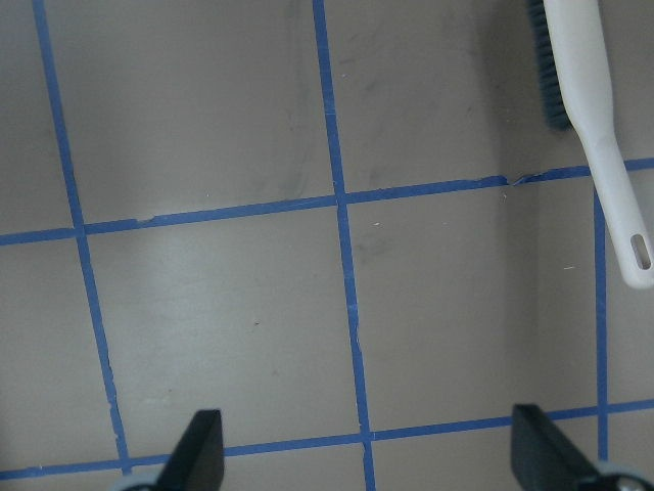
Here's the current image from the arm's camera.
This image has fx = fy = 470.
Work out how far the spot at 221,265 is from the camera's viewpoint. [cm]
The depth is 44.8 cm.
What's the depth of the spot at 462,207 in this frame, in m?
Roughly 0.440 m from the viewpoint.
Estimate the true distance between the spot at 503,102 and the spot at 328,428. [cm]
Estimated: 35.4 cm.
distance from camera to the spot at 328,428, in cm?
47.6 cm, roughly.
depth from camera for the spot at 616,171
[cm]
Somewhere near 36.9 cm.
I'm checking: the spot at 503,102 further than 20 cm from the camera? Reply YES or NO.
YES
